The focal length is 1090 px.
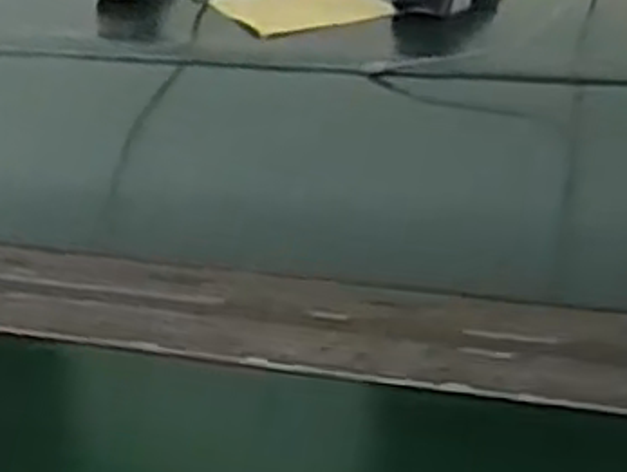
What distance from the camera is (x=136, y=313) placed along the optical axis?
71.8 cm

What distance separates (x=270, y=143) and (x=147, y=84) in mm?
167

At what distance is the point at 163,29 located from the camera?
4.538 feet

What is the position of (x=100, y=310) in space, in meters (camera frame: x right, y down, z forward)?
(-0.141, 0.049, 0.720)

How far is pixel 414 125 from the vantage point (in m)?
1.324

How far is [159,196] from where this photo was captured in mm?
1355

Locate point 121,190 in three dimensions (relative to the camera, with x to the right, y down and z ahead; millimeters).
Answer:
(-238, -56, 1348)

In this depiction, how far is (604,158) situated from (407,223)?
2.103 feet

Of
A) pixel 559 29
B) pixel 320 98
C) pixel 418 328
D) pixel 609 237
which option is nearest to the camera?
pixel 418 328

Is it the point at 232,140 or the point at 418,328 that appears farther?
the point at 232,140

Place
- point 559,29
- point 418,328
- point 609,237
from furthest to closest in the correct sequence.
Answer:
point 609,237
point 559,29
point 418,328

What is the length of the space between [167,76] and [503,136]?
410mm

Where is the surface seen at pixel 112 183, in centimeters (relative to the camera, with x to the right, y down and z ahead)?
(-24.9, -6.5, 134.9)

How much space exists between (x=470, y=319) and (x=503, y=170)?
2.210ft

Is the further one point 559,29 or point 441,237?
point 559,29

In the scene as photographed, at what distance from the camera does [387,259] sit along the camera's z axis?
135.9cm

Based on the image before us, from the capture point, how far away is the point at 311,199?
135.5cm

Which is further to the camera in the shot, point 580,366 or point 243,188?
point 243,188

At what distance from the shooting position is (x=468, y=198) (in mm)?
1333

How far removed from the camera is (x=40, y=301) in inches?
28.30

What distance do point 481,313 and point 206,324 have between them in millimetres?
177

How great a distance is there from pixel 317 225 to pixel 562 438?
0.410m

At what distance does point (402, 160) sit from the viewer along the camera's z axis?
1.339 metres
